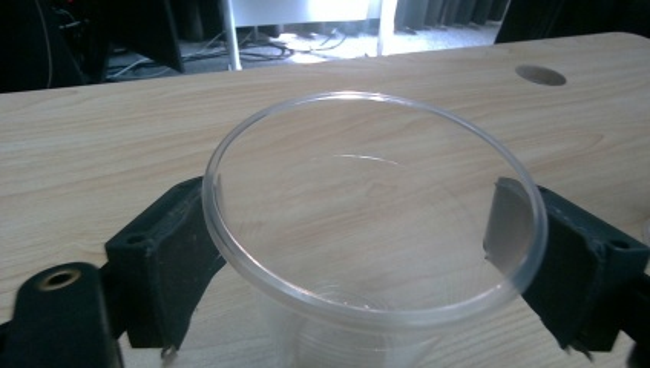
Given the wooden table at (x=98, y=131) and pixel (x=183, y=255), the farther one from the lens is the wooden table at (x=98, y=131).
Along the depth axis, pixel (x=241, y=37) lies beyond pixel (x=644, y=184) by 159.6 cm.
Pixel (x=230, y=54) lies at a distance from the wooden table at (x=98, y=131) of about 138.8 cm.
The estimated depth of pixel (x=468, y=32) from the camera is 222.1 cm.
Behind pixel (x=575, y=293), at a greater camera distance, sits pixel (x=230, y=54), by 141.9 cm.
